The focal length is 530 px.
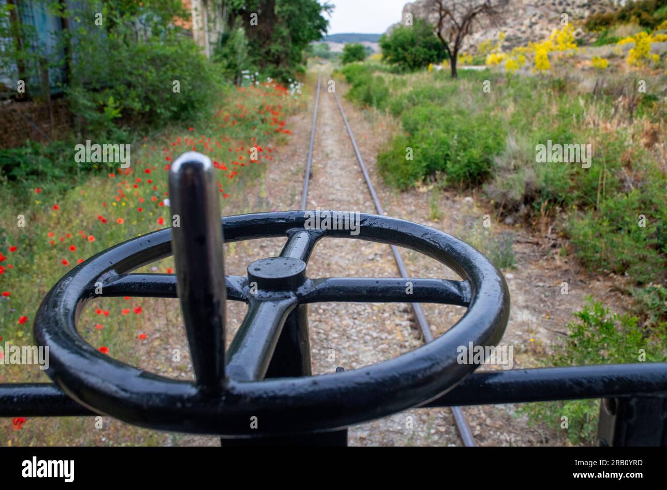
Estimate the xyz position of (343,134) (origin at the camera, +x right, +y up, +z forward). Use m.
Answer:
(0.27, 2.99, 14.18)

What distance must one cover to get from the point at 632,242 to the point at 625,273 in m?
0.33

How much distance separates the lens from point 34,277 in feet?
15.6

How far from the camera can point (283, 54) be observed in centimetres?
2449

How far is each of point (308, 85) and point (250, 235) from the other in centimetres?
2995

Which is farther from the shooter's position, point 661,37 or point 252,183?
point 661,37

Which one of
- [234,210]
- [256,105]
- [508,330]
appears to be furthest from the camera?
[256,105]

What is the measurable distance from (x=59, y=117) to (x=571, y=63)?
48.1ft

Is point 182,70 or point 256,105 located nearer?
point 182,70

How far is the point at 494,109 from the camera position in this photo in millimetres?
10847

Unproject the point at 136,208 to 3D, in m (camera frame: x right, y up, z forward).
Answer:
(-2.42, 0.46, 6.46)

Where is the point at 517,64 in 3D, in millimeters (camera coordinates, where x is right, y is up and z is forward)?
(5679, 5574, 16222)

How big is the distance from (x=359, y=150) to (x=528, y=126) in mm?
4001

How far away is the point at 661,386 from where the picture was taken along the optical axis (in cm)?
78

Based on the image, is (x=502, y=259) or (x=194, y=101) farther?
(x=194, y=101)

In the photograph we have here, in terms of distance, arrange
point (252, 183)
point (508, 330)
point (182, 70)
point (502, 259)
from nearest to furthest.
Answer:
1. point (508, 330)
2. point (502, 259)
3. point (252, 183)
4. point (182, 70)

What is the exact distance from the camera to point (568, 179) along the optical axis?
673 cm

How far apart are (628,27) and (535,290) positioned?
27.8 meters

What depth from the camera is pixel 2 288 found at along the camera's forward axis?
4.57 meters

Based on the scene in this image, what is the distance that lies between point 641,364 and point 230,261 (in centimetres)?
539

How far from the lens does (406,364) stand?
2.23 ft

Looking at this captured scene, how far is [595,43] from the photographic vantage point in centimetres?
2795

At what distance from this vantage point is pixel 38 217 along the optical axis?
19.8 ft
